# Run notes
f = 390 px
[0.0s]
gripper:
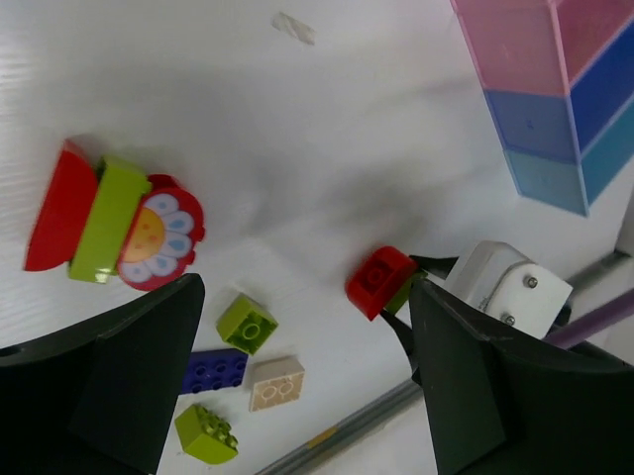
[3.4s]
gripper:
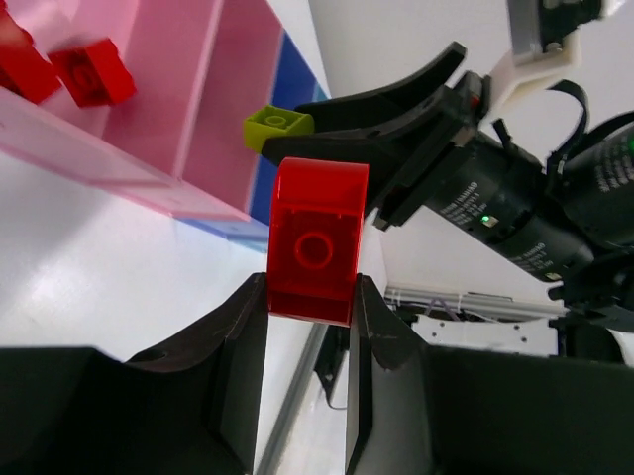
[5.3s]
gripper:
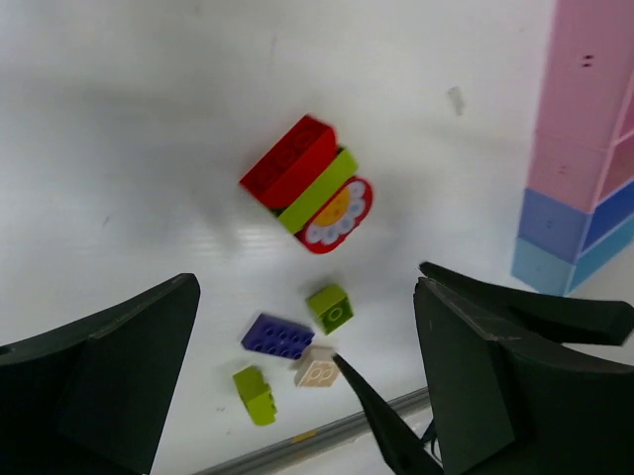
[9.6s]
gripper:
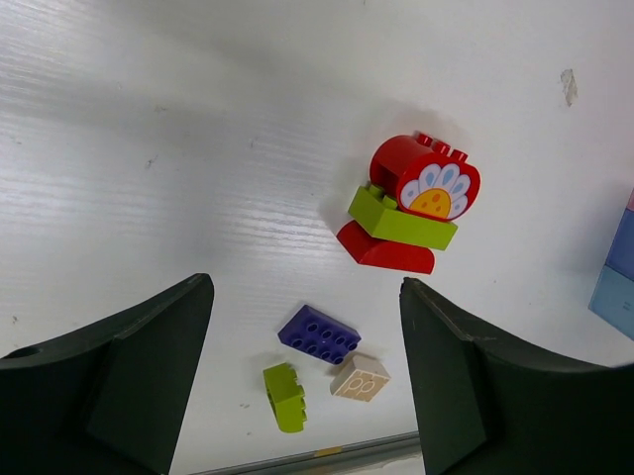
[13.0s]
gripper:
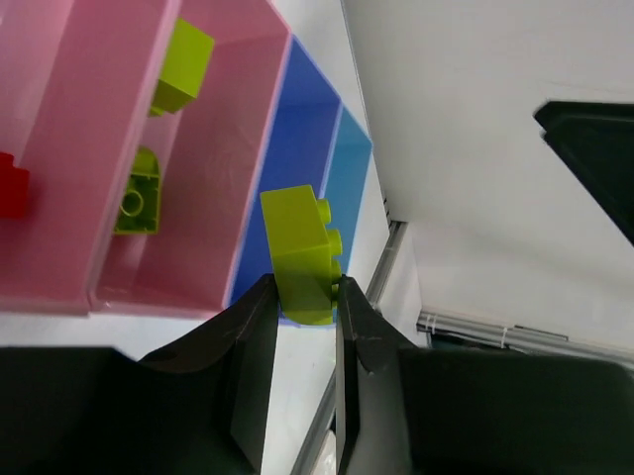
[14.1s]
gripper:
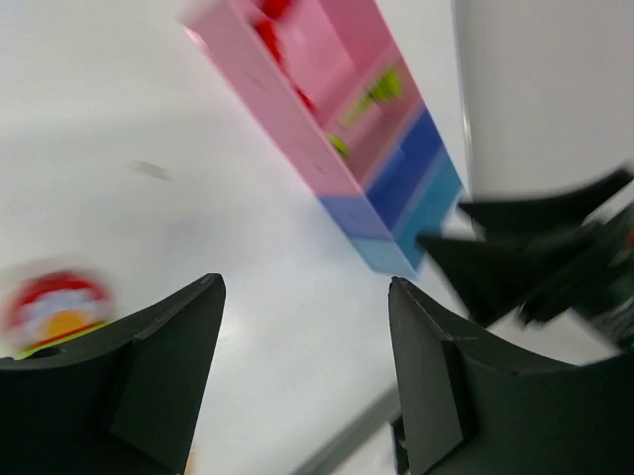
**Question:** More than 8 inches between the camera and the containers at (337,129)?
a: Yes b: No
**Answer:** a

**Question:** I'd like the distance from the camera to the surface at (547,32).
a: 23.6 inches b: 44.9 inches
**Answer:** a

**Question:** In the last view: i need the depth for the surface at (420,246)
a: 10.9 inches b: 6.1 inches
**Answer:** a

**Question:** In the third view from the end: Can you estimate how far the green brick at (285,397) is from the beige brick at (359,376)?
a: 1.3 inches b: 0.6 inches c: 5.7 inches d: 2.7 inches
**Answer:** d

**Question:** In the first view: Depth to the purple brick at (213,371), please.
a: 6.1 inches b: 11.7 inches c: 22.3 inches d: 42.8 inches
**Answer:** b

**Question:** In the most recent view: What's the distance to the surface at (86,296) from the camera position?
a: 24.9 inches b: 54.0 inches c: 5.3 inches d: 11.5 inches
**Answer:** d

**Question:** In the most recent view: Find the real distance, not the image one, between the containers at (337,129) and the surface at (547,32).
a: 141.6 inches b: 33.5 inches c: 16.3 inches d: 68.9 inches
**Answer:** c

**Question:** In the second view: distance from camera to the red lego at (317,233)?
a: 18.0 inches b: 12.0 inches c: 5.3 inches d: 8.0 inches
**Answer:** c

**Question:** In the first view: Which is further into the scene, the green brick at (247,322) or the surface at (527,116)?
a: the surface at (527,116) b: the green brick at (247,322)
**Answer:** a

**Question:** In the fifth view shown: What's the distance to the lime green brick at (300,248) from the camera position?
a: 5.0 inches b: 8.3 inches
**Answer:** a

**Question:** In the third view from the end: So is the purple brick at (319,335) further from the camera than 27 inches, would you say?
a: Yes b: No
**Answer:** b

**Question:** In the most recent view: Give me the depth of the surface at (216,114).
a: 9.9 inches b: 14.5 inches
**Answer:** b

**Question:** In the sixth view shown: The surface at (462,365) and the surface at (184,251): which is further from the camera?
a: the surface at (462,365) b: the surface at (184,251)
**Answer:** b

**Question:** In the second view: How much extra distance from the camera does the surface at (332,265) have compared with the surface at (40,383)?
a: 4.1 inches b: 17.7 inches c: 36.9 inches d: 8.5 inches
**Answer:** a

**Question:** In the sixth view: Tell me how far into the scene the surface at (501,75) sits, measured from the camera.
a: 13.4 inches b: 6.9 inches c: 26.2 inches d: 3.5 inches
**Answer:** c

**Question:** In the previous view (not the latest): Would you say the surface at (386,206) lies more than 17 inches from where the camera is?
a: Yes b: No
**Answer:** a

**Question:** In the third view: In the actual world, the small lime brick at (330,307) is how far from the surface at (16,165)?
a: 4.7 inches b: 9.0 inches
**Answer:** b

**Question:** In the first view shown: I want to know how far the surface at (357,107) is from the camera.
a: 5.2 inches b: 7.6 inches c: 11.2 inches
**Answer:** c

